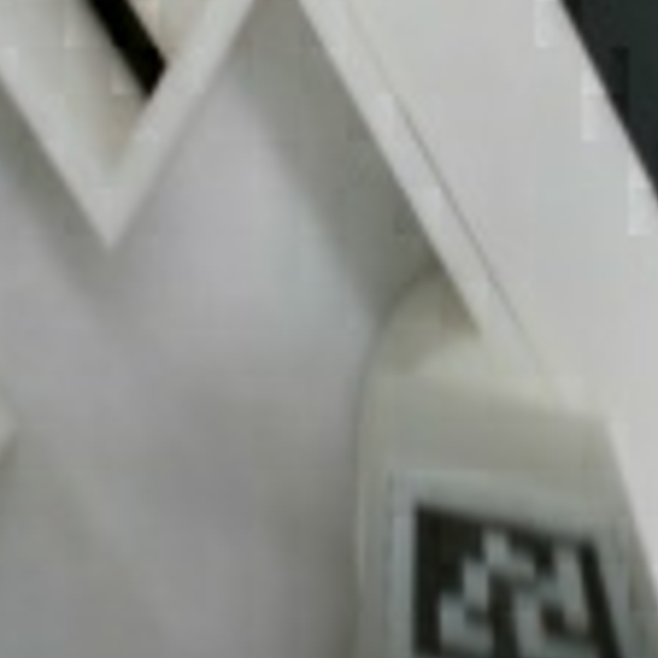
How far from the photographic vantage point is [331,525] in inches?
6.27

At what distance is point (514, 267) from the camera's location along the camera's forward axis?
12.3cm

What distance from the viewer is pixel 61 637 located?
0.17 metres

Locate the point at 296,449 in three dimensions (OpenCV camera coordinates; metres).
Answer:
(-0.005, 0.011, 0.157)

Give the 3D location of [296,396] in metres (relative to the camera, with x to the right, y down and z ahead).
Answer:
(-0.005, 0.006, 0.156)

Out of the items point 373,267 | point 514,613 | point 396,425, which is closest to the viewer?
point 514,613

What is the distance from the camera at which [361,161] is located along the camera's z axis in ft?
0.49

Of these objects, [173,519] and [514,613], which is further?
[173,519]

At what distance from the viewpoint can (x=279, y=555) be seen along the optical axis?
0.527 ft

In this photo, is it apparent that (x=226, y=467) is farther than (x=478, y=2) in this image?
Yes

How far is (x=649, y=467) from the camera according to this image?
12.6 cm

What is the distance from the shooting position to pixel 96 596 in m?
0.16

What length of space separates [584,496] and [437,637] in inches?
1.18

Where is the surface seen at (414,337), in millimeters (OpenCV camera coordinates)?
(13, 1, 140)

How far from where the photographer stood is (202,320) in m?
0.15

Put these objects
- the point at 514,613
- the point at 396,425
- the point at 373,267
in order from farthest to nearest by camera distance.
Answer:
the point at 373,267, the point at 396,425, the point at 514,613

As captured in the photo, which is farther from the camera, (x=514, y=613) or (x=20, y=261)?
(x=20, y=261)

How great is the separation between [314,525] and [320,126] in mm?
39

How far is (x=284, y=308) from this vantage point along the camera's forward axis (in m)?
0.15

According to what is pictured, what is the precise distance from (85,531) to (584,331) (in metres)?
0.09

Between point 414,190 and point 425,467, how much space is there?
0.03 meters

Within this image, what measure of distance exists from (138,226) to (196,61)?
0.03 m
